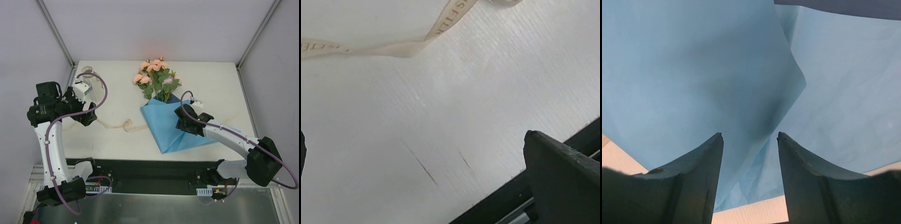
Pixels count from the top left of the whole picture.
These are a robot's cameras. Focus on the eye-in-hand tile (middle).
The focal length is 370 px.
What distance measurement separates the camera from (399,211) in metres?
0.41

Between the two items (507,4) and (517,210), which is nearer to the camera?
(507,4)

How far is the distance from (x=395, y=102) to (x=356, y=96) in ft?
0.14

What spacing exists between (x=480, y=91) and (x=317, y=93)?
0.18 meters

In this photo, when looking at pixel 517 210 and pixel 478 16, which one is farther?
pixel 517 210

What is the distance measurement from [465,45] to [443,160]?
12.6cm

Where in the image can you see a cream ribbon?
(310, 49)

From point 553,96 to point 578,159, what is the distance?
0.30 m

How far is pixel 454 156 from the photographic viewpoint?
0.41 m

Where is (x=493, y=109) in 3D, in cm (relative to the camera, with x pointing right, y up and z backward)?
(4.5, 0.3, -40.6)

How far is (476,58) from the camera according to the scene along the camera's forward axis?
398 millimetres

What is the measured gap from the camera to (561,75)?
1.334 feet

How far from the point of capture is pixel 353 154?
15.80 inches

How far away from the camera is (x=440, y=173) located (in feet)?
1.35

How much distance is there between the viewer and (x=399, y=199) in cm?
41.1

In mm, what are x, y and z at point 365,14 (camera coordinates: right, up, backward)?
(-90, 104, -386)

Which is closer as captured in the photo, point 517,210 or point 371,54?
point 371,54

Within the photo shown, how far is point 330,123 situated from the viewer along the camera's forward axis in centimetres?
39.6
